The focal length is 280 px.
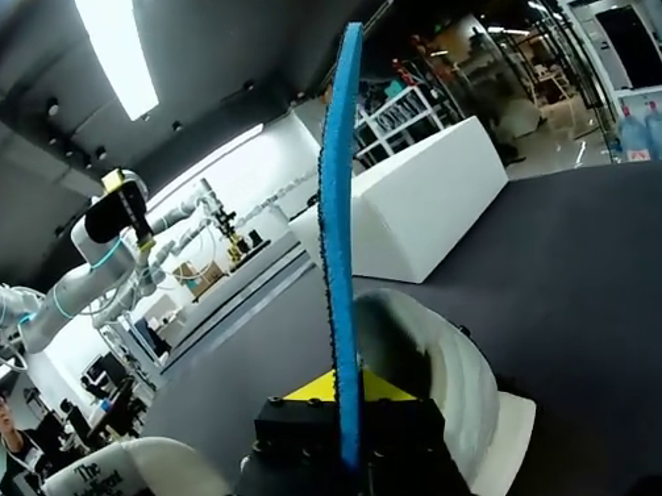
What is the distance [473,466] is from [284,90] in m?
5.67

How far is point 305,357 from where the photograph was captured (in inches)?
14.45

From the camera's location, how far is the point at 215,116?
4.29 m

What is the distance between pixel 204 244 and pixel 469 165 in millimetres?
4409

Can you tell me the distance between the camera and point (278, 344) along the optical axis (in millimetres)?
465

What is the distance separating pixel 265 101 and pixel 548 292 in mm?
5412

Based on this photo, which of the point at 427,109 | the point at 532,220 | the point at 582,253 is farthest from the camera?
the point at 427,109

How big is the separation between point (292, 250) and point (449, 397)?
1.27 metres

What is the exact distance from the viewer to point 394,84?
2906 millimetres

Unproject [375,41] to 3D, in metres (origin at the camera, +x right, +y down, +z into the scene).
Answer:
(0.547, -2.894, 3.024)

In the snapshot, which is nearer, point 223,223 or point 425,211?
point 425,211

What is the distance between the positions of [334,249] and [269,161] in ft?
16.50

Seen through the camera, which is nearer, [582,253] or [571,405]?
[571,405]

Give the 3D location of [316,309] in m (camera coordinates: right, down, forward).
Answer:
(-0.027, 0.112, 0.493)

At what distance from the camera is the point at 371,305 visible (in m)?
0.11

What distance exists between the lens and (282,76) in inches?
178.09

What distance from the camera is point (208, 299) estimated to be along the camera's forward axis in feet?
6.73

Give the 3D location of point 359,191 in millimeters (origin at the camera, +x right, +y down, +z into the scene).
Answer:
(34, -68, 324)

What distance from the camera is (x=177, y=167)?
4138 millimetres

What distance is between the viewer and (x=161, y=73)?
2.44 meters

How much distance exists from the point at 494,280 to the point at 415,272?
0.355 feet

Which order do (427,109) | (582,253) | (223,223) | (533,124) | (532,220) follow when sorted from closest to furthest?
(582,253)
(532,220)
(223,223)
(427,109)
(533,124)

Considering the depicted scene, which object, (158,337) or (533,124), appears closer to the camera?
(158,337)
